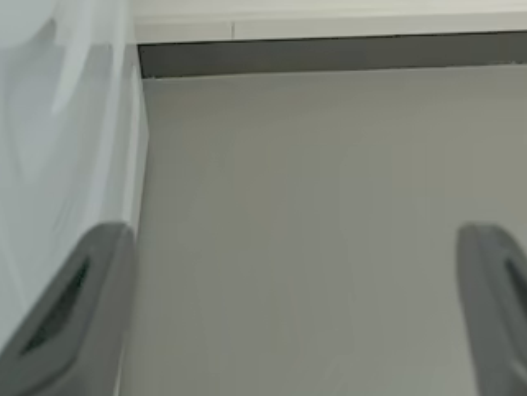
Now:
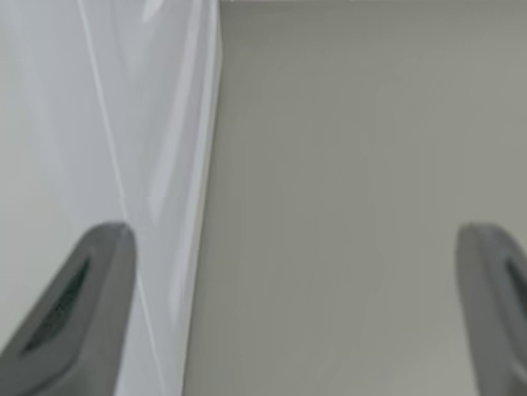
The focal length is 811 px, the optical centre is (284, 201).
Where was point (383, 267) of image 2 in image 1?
[311, 342]
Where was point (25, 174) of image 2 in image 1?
out of view
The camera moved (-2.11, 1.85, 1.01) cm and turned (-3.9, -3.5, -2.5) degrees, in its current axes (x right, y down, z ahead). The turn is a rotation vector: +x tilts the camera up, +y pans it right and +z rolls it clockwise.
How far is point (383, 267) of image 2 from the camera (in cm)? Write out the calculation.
Match in image 1: (311, 342)
Lens distortion: small
Without the rotation = (311, 342) rotated by (3.9, 3.5, 2.5) degrees = (355, 288)
Disparity in x = 355 - 383 = -28 px
Pixels from centre = 355 - 284 = 71 px
Depth = (focal length * move right - pixels from centre * move ahead) / disparity = (811 * (-2.11) - 71 * 1.01) / (-28) = (-1711.21 - 71.71) / (-28) = -1782.92 / (-28) = 63.7 cm
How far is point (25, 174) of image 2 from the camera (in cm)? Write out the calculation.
Match in image 1: out of view, so can't triangulate
Estimated depth: about 27.2 cm
